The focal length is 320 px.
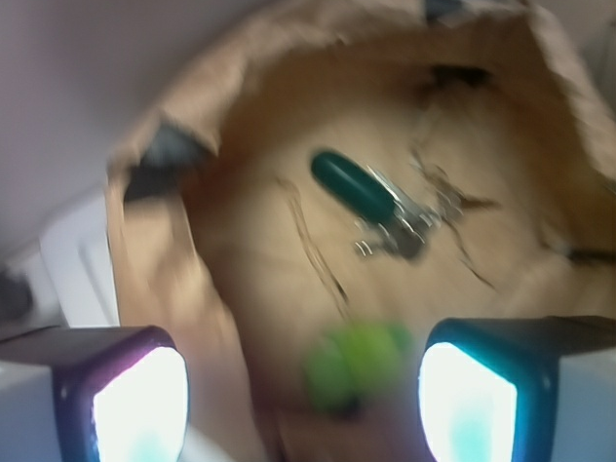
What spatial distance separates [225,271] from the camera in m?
0.221

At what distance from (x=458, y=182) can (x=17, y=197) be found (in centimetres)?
31.2

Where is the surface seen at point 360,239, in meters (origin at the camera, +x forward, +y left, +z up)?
(0.237, -0.038, -0.006)

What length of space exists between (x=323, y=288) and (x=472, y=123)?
17.1 cm

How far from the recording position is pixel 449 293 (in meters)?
0.230

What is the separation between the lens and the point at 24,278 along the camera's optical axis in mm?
217

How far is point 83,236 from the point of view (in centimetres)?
21.8

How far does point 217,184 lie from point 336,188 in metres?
0.086

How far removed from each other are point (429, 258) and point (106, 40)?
0.238 meters

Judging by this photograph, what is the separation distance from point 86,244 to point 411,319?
9.33 inches

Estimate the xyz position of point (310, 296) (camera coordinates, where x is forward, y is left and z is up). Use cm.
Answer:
(22.5, -0.2, -4.6)

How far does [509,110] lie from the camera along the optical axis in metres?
0.230

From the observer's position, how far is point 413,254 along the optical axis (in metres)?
0.237

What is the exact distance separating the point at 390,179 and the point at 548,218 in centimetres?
12.0

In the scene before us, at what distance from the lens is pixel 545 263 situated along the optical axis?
9.11 inches

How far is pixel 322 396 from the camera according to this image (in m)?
0.205

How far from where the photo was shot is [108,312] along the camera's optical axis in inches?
8.26

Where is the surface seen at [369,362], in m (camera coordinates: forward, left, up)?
(0.211, -0.041, -0.086)
